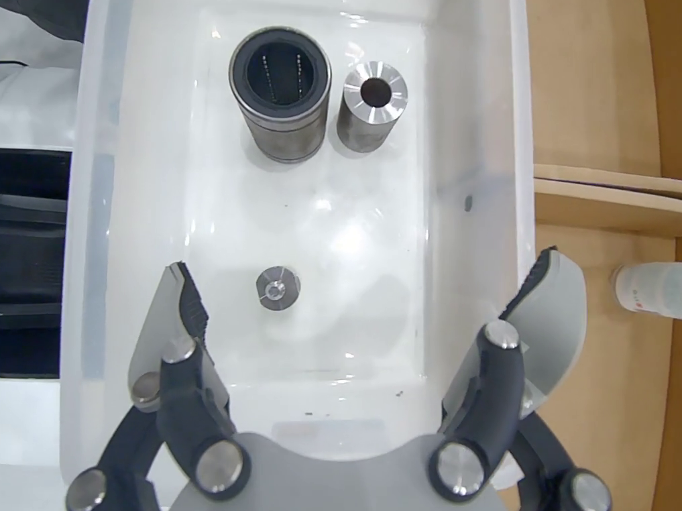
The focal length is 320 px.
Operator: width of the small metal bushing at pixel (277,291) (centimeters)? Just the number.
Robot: 2.3
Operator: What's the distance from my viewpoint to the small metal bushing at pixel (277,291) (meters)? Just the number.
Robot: 0.173
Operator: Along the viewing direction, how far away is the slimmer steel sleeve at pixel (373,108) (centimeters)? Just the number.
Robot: 18.3
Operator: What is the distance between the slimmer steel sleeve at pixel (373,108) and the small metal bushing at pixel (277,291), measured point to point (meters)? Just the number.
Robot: 0.116
